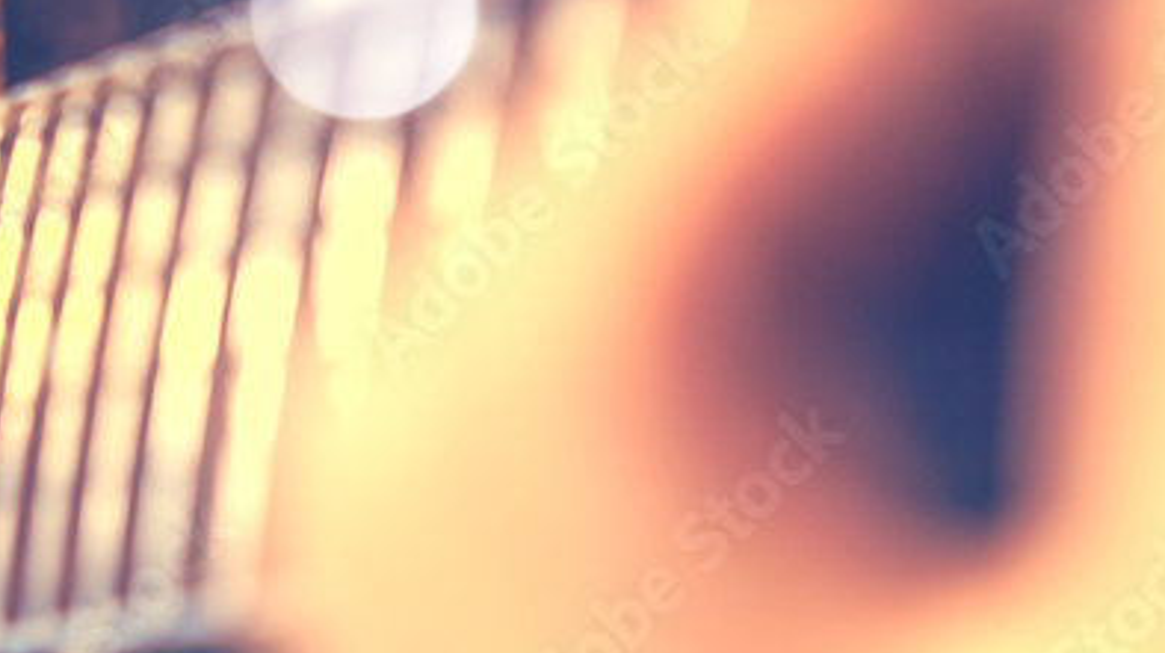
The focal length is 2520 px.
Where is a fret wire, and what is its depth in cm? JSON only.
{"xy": [131, 350], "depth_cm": 21.6}
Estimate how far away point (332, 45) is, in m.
0.201
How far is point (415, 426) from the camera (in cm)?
19.6
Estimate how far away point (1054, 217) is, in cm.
17.1
